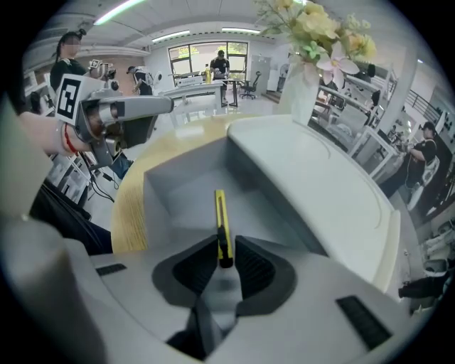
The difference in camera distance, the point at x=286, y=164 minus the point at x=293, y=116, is -6.3 cm.
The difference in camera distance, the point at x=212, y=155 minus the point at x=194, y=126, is -16.6 cm.
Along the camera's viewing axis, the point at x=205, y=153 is 16.1 cm out.
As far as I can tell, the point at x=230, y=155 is 17.6 cm from the camera.
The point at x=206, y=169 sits 18.0 cm from the camera.
